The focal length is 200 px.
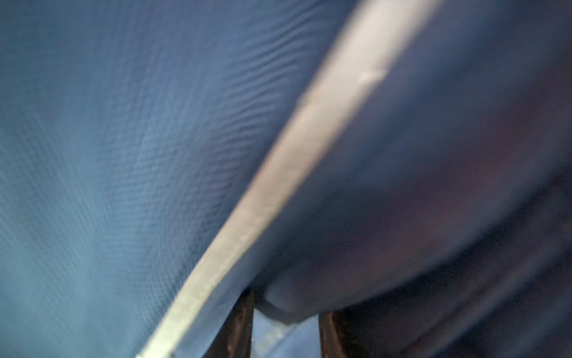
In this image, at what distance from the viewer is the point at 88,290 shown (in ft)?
0.290

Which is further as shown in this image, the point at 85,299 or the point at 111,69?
the point at 85,299

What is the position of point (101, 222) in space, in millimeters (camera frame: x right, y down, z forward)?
(-66, 13, 72)

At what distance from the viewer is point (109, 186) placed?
0.065 metres

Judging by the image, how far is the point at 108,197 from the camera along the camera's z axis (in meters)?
0.067

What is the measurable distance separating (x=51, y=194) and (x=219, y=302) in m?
0.075

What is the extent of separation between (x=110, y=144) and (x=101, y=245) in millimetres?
43

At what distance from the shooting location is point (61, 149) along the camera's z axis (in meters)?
0.060

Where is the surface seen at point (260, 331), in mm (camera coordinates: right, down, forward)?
(-11, 69, 101)

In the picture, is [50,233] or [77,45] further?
[50,233]

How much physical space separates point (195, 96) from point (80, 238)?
72mm

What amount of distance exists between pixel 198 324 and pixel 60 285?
6.0cm

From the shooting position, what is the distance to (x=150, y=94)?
5.3 centimetres

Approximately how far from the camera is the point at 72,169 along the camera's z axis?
2.49 inches

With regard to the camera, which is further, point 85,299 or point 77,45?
point 85,299

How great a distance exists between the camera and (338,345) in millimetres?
61

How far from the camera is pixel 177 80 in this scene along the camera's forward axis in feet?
0.169
